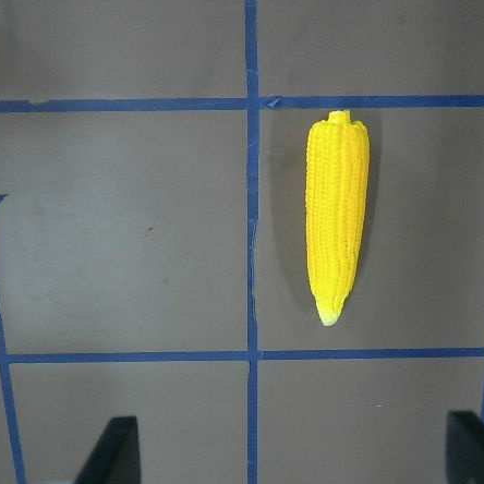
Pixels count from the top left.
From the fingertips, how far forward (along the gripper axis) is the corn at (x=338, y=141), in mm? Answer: 248
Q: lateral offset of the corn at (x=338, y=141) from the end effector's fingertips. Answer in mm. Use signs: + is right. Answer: +53
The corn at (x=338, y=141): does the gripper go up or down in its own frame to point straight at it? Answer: up
